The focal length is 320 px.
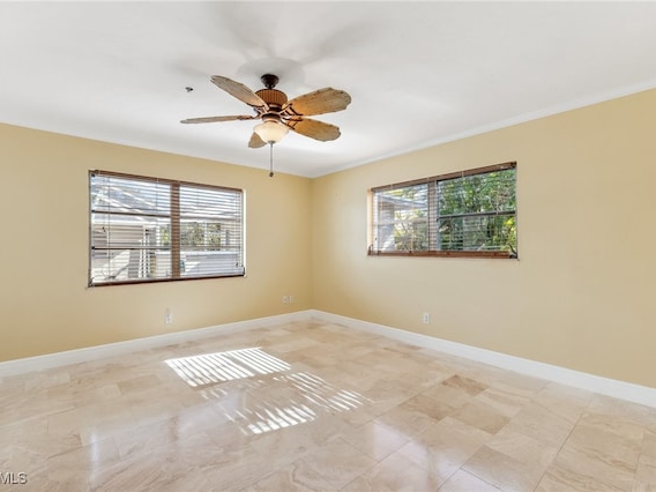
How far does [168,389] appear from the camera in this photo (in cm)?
286

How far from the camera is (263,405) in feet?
8.60

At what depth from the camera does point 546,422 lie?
7.94ft

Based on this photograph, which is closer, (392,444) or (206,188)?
(392,444)

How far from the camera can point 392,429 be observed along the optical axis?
2.30 m

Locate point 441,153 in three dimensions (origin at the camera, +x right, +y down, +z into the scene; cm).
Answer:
(139, -114, 400)

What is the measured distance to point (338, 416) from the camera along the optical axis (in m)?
2.46

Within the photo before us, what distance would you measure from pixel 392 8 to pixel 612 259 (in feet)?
9.03

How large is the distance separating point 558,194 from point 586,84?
94 cm

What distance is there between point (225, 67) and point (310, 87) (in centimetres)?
68

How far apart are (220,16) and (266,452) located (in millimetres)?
2643

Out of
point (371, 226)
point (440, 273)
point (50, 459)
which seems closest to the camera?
point (50, 459)

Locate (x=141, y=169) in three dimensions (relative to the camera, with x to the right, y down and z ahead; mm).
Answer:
(-2360, -968, 3959)

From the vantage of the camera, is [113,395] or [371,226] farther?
[371,226]

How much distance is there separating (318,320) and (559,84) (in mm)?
4389

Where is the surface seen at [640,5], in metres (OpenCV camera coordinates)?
(1.72, -1.33, 1.84)

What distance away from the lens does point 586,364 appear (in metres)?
2.99

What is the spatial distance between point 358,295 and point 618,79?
144 inches

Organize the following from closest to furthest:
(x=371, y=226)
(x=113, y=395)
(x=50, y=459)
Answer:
1. (x=50, y=459)
2. (x=113, y=395)
3. (x=371, y=226)

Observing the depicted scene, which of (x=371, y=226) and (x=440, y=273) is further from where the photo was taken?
(x=371, y=226)

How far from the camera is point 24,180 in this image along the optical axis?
323cm

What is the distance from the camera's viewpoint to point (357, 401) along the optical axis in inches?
106

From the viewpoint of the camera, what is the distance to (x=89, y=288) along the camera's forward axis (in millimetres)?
3589
